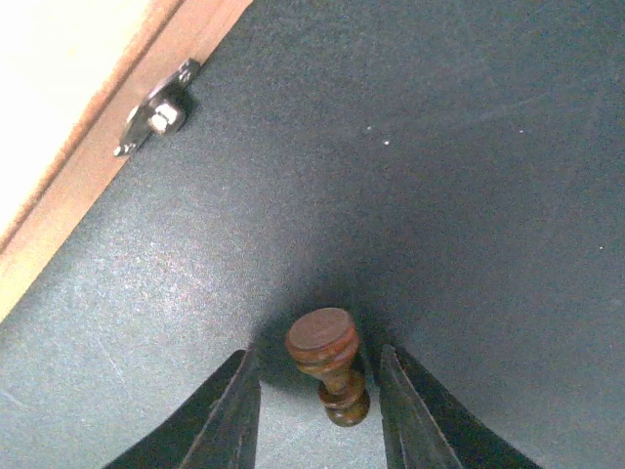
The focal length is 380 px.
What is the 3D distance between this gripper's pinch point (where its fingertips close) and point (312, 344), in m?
0.02

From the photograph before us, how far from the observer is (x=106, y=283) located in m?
0.10

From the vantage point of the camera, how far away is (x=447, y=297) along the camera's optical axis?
0.293 feet

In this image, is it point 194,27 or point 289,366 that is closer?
point 194,27

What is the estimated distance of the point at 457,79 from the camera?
0.253ft

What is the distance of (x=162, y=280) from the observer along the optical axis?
0.314ft

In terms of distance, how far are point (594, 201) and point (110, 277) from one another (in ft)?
0.37

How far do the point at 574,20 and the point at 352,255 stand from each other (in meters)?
0.06

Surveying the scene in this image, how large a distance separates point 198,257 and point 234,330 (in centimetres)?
2.1

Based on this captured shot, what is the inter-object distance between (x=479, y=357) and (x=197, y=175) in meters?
0.08

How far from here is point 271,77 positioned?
8.0cm

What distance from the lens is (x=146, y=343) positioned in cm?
10.1

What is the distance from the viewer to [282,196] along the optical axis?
0.09 meters

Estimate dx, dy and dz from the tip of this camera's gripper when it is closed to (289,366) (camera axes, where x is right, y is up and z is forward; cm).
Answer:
(-0.8, -0.1, 0.3)

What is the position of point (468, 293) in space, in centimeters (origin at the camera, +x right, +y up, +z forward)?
(3.7, -1.3, 8.9)

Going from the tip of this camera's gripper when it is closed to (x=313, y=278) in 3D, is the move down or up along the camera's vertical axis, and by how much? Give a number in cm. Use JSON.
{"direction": "up", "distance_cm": 2.3}

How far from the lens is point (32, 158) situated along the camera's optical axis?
65mm

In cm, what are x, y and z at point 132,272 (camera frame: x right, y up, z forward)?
(-4.4, -0.9, 9.6)

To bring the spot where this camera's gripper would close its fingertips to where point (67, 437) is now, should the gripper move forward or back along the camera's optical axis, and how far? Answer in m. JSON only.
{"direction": "forward", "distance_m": 0.017}

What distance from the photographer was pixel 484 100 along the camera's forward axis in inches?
3.05

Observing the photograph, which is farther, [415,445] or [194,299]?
[194,299]

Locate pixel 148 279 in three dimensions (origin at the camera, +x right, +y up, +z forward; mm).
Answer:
(-40, -11, 96)

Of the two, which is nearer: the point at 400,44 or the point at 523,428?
the point at 400,44

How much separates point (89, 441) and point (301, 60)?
0.12 metres

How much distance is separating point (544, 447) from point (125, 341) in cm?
11.3
